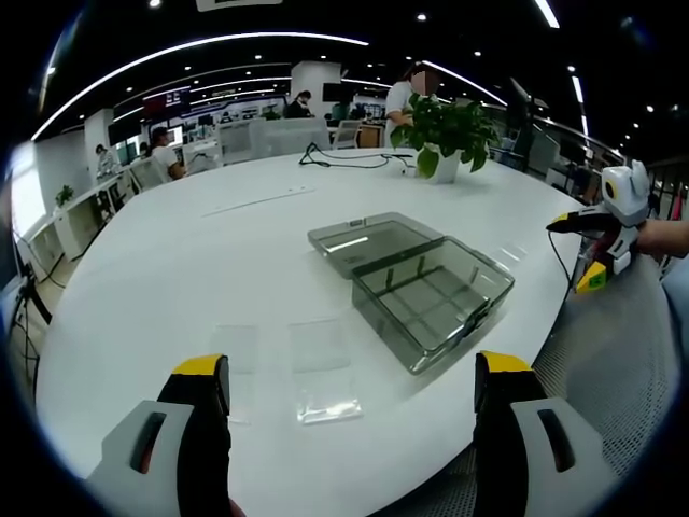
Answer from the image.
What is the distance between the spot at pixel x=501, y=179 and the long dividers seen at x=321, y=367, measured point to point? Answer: Measured in 3D, the distance from the spot at pixel x=501, y=179 to the long dividers seen at x=321, y=367 is 1171 mm.
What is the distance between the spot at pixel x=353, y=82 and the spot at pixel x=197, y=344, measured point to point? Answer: Measured in 3D, the distance from the spot at pixel x=353, y=82 to the spot at pixel x=197, y=344 is 6125 mm.
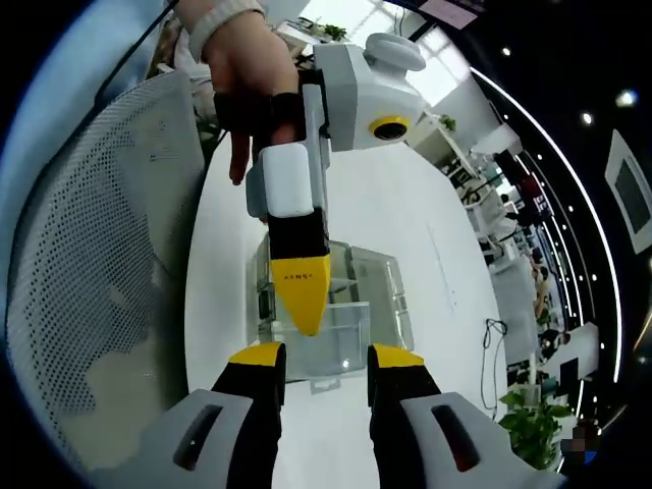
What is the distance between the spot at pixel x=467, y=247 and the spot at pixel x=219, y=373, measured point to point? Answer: Measured in 3D, the distance from the spot at pixel x=467, y=247 to the spot at pixel x=219, y=373 is 917 mm.
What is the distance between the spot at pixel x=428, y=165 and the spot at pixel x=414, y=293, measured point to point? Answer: Measured in 3D, the distance from the spot at pixel x=428, y=165 to the spot at pixel x=414, y=293 is 794 mm.
